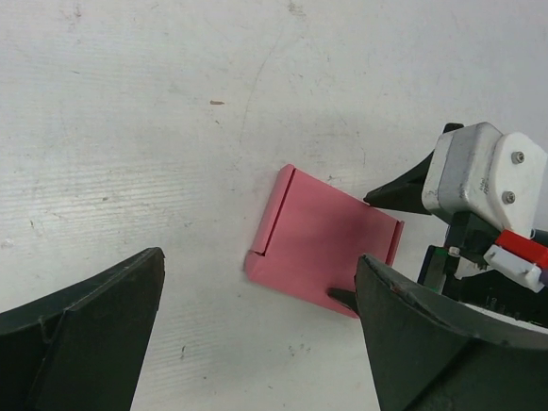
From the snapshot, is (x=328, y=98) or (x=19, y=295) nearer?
(x=19, y=295)

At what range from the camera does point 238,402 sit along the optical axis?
30.8 cm

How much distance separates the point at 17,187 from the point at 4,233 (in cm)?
3.4

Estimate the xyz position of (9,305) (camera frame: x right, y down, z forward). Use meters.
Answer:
(-0.187, 0.071, 0.255)

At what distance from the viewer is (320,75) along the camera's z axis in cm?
36.9

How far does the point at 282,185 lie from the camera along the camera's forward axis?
1.067 feet

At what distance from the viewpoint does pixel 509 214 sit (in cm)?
15.7

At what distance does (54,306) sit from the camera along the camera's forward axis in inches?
3.37

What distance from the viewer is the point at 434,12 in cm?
43.7

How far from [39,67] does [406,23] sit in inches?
14.53

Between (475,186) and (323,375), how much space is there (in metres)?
0.251

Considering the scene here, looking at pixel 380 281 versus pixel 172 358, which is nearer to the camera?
pixel 380 281

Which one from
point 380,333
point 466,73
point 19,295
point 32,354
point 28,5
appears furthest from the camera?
point 466,73

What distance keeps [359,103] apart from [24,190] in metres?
0.309

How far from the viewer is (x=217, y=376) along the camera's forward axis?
30.4 centimetres

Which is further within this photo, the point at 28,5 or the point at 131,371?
the point at 28,5

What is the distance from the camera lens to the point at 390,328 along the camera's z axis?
103 mm

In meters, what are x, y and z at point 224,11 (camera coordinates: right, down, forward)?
(-0.045, -0.175, 0.337)

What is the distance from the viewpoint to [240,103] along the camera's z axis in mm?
335

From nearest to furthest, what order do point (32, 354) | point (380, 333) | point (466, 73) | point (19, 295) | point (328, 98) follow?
1. point (32, 354)
2. point (380, 333)
3. point (19, 295)
4. point (328, 98)
5. point (466, 73)

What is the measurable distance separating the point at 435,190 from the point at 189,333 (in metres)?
0.222

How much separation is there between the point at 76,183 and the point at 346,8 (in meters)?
0.313

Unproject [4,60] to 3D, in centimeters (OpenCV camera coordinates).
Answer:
(-19.7, -10.6, 26.9)
